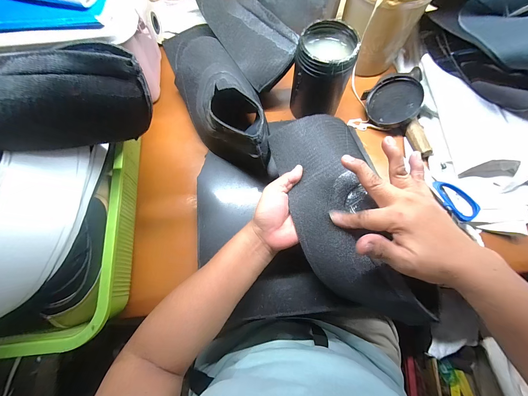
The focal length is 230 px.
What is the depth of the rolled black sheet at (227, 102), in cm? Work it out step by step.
Endpoints: (196, 25), (263, 179)
Actual size ≈ 28.6 cm
Size in pixels = √((263 − 196)² + (179 − 25)²) = 168 px
Depth = focal length × actual size / size in pixels = 230 × 28.6 / 168 = 39.2 cm
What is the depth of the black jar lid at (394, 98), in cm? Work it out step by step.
Endpoints: (366, 100), (423, 100)
Actual size ≈ 10.8 cm
Size in pixels = 423 − 366 = 57 px
Depth = focal length × actual size / size in pixels = 230 × 10.8 / 57 = 43.6 cm
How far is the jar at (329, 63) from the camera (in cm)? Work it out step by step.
Endpoints: (333, 19), (316, 114)
Actual size ≈ 16.8 cm
Size in pixels = √((333 − 316)² + (114 − 19)²) = 97 px
Depth = focal length × actual size / size in pixels = 230 × 16.8 / 97 = 39.8 cm
